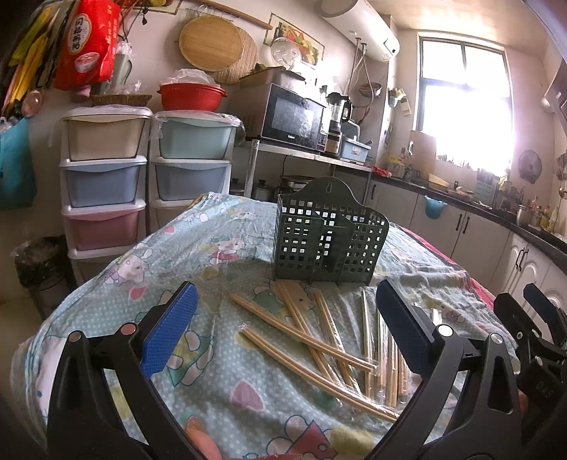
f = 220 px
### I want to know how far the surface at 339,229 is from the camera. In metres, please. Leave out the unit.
0.31

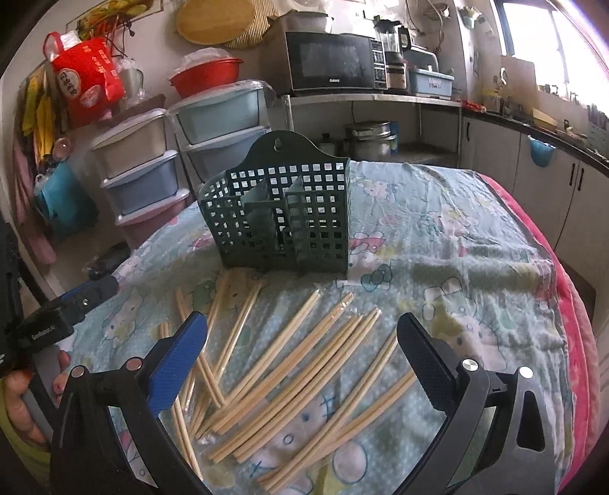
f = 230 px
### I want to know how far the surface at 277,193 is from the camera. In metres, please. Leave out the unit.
0.31

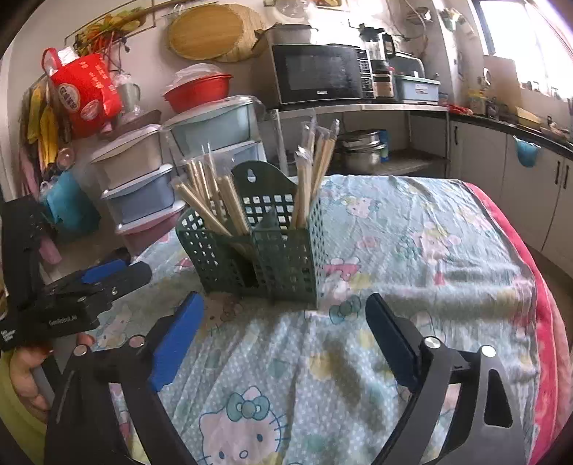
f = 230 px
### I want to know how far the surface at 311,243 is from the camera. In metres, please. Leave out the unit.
0.21

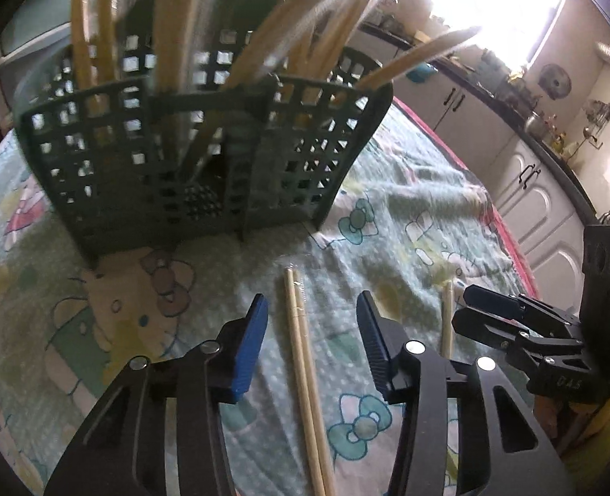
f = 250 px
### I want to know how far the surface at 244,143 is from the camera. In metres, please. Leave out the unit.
0.10

